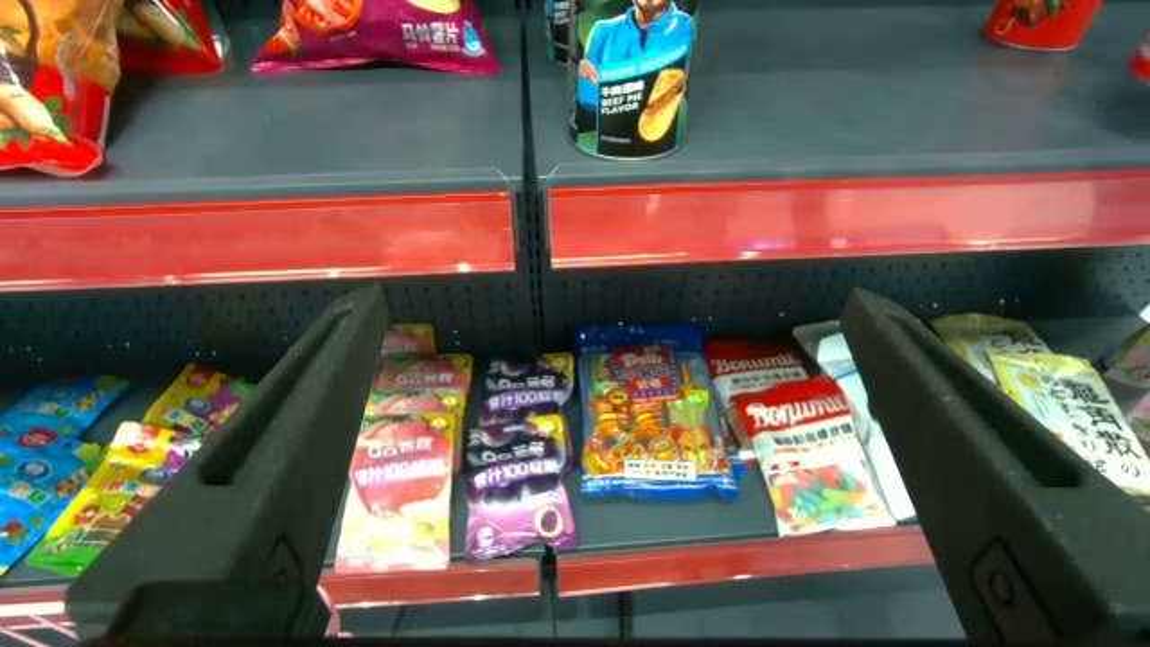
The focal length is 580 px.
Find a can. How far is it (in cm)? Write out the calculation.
Location: (633, 35)
Edge pixels: (568, 79), (689, 79)
Span in pixels = 689 - 568 = 121 px
Real span ≈ 6.1 cm
Depth = focal length · real span / span in pixels = 580 · 6.1 / 121 = 29.2 cm
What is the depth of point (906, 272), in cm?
77.3
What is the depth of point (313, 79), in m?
0.402
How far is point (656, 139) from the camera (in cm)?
30.3
